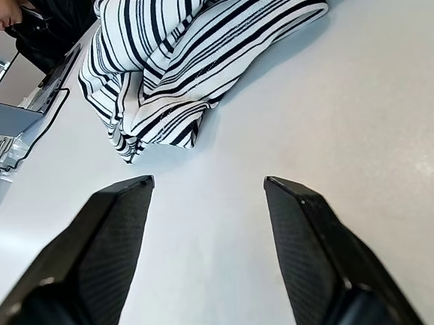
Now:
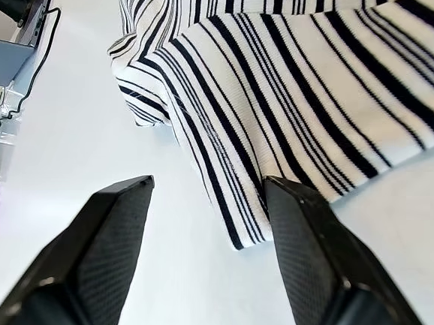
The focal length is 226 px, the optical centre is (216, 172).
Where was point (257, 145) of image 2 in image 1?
moved
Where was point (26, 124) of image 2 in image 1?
[16, 185]
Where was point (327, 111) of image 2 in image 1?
moved
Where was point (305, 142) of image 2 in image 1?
moved
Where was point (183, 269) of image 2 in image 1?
out of view
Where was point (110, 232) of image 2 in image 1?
on the gripper
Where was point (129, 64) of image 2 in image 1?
moved
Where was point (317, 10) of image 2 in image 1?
moved
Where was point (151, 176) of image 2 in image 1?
on the gripper
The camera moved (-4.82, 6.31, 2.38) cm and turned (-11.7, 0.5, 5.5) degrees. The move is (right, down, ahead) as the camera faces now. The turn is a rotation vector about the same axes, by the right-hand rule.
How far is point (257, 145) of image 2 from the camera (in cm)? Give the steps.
Match in image 1: it moved, so can't triangulate
Estimated depth ≈ 10.4 cm
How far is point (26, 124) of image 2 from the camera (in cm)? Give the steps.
Match in image 1: (16, 185)
Lens distortion: small
Corrected for the turn = (16, 185) rotated by (11.7, -0.5, -5.5) degrees = (12, 158)
Disparity in y = 158 - 124 = 34 px
Pixels from centre = 158 - 172 = -14 px
Depth = (focal length · move down - pixels from centre · move ahead) / disparity = (226 · 6.31 - (-14) · 2.38) / 34 = (1426.06 - (-33.32)) / 34 = 1459.38 / 34 = 42.9 cm
